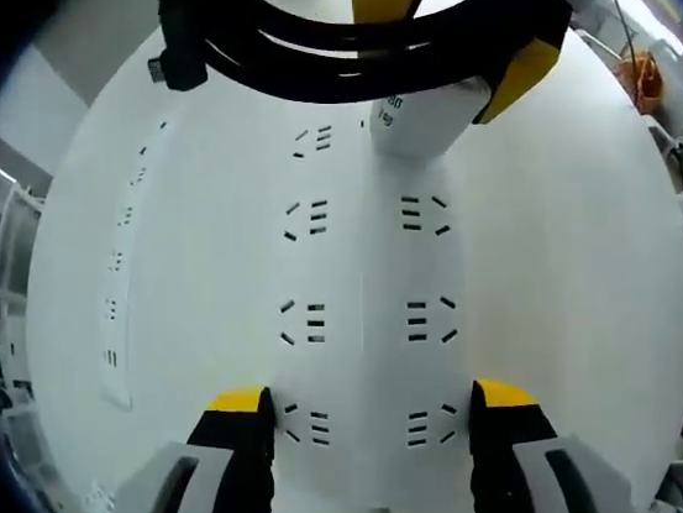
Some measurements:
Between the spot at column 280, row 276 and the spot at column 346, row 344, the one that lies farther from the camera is the spot at column 280, row 276.
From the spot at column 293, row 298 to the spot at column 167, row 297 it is 107 millimetres.
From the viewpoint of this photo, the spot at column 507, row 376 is 110 millimetres away.
